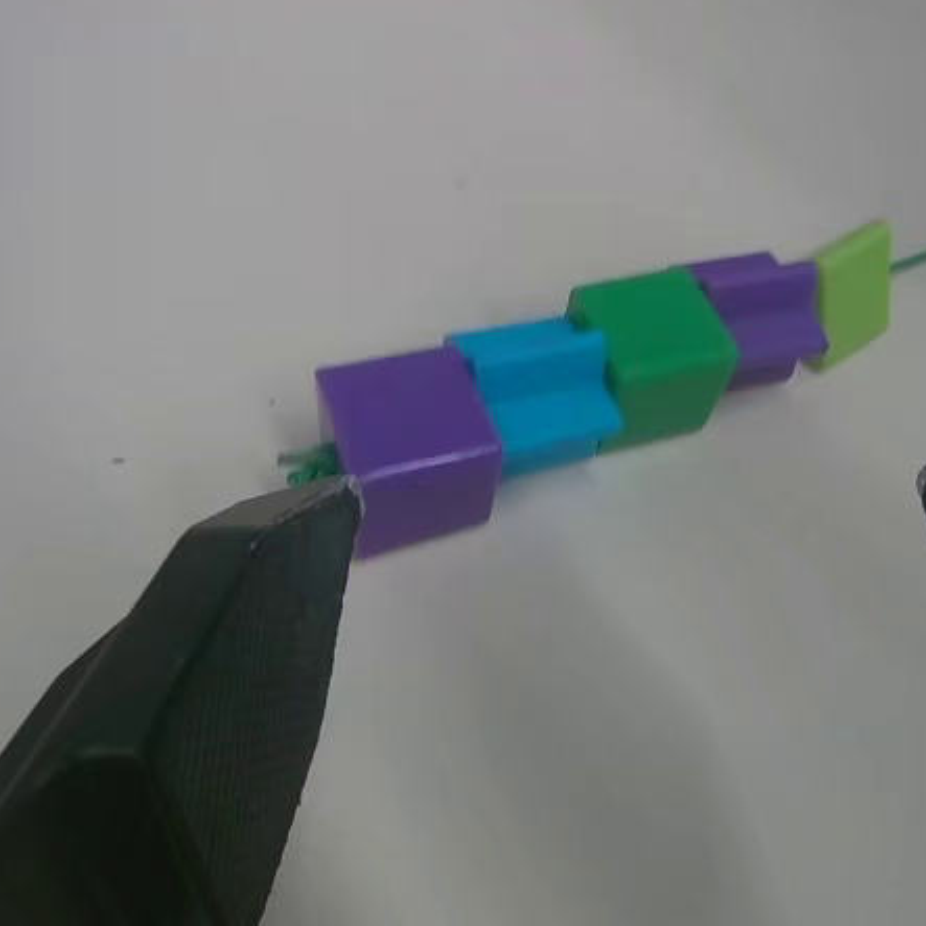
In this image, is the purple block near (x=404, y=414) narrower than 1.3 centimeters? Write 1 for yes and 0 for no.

0

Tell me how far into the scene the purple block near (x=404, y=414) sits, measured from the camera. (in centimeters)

16.1 centimeters

